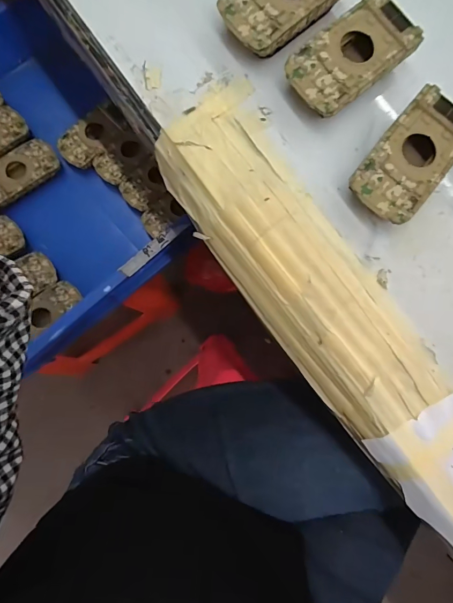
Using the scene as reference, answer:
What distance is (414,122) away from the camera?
23.6 cm

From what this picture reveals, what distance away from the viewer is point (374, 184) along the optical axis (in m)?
0.232

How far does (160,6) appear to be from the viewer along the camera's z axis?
10.29 inches

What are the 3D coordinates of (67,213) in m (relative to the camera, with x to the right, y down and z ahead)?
(-0.213, -0.118, 0.468)

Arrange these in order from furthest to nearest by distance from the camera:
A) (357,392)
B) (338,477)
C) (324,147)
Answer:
1. (338,477)
2. (324,147)
3. (357,392)

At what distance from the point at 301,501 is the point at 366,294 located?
22.4cm

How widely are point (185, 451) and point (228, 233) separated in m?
0.236

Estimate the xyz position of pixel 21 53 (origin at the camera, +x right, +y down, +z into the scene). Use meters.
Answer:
(-0.280, -0.339, 0.479)

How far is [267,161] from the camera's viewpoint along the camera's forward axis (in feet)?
0.817

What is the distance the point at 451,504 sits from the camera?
0.232 meters

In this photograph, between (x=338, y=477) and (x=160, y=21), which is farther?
(x=338, y=477)

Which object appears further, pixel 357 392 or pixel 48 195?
pixel 48 195

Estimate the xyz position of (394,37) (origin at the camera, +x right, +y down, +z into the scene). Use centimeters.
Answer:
(11.9, -18.7, 24.1)

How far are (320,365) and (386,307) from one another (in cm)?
6.2

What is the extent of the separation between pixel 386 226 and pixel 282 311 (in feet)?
0.330

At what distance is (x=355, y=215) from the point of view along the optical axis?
0.828 ft

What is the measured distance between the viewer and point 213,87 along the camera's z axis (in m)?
0.256

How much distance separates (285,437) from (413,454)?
4.96 inches

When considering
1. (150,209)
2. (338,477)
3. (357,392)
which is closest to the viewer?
(357,392)

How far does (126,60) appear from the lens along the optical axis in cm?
25.5

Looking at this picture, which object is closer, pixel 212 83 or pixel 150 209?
pixel 212 83

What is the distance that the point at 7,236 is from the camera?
43.6cm

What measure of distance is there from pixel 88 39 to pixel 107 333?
67.7cm
